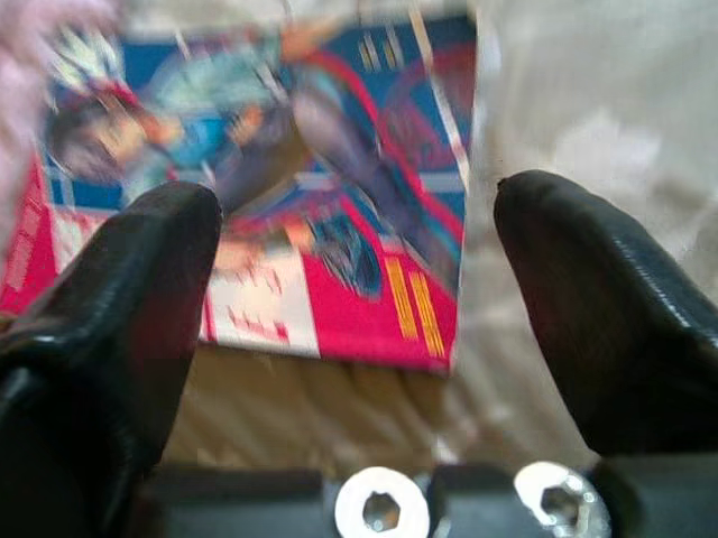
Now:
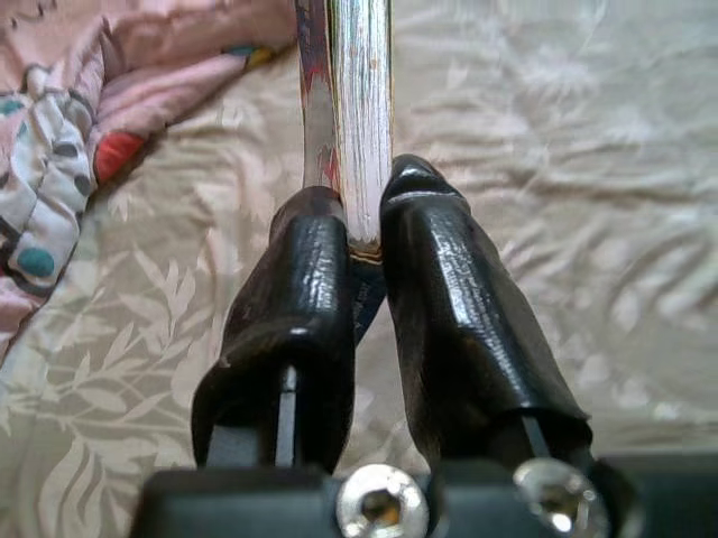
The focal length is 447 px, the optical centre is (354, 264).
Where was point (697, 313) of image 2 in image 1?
out of view
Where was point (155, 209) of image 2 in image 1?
out of view
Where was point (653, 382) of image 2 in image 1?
out of view
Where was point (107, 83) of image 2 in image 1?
out of view
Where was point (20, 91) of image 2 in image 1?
out of view
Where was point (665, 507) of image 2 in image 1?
on the gripper
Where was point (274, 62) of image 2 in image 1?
out of view
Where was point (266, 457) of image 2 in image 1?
on the gripper
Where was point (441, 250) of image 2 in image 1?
moved
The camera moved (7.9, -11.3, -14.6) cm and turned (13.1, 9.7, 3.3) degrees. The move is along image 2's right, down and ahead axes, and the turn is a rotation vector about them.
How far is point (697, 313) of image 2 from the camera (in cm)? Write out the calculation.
Match in image 1: out of view, so can't triangulate
Depth by eye ≈ 35.5 cm
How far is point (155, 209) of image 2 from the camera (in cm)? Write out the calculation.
Match in image 1: out of view, so can't triangulate
Depth by eye ≈ 45.3 cm
